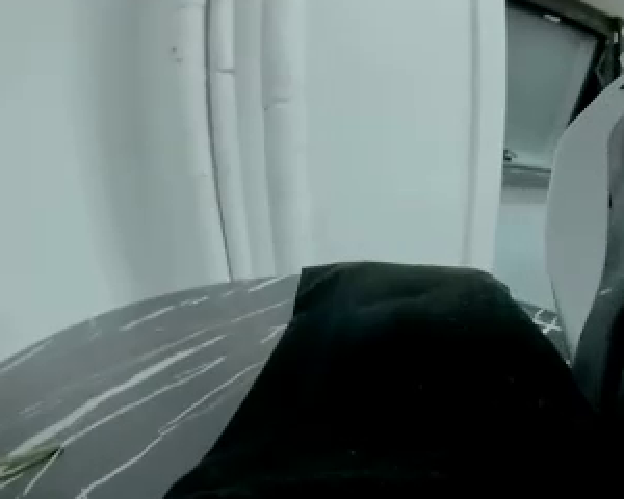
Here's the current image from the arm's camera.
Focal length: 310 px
Depth estimate for the surface at (148, 208), please. A rough figure will do. -> 796 millimetres
So how far away from us is the surface at (560, 84) in this picture? A rough figure will do. -> 1257 millimetres
Could you estimate how far the surface at (352, 136) is from the camera? A rough figure will do. -> 843 millimetres
Depth estimate for the surface at (283, 177), please. A rough figure will do. -> 661 millimetres
At what distance from the camera does the surface at (392, 250) appear? A rough figure will do. -> 925 millimetres
how far away is the surface at (452, 235) from the camera in this shot
A rough figure will do. -> 943 millimetres
Find the depth of the surface at (360, 179). A rough figure will do. -> 869 millimetres
If you measured straight from the surface at (560, 84) to the surface at (283, 177) with a ruler, what would you get? A rough figure will do. -> 1539 millimetres
